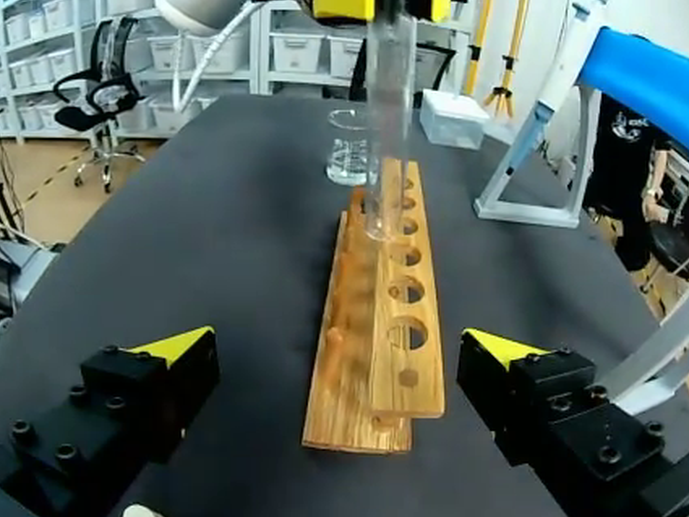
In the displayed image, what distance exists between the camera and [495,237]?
0.378m

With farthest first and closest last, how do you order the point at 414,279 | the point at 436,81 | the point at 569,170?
the point at 569,170
the point at 436,81
the point at 414,279

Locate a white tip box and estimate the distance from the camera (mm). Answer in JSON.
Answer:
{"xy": [451, 120], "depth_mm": 533}

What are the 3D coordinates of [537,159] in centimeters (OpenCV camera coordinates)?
(37.8, -18.1, 57.0)

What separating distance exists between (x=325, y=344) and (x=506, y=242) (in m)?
0.253

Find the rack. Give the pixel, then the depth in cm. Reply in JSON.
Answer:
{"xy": [383, 307], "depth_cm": 18.4}

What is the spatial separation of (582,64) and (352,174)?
1.002 ft

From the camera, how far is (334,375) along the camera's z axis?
22.6 centimetres

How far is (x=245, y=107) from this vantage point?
625 millimetres

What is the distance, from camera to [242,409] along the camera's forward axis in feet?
0.696

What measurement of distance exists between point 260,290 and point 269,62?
1.825m

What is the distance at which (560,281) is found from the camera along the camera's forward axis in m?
0.329

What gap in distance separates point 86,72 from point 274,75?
1241 mm

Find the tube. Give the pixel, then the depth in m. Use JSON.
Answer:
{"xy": [386, 80], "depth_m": 0.119}

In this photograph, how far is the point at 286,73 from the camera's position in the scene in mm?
1683

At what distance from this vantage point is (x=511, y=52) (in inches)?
61.09

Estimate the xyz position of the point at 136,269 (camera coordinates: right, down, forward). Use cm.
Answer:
(-20.0, 1.7, 28.9)

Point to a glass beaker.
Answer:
(350,146)

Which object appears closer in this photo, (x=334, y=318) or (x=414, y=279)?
(x=414, y=279)

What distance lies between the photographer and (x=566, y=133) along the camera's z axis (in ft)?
7.236

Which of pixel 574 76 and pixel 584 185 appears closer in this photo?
pixel 574 76
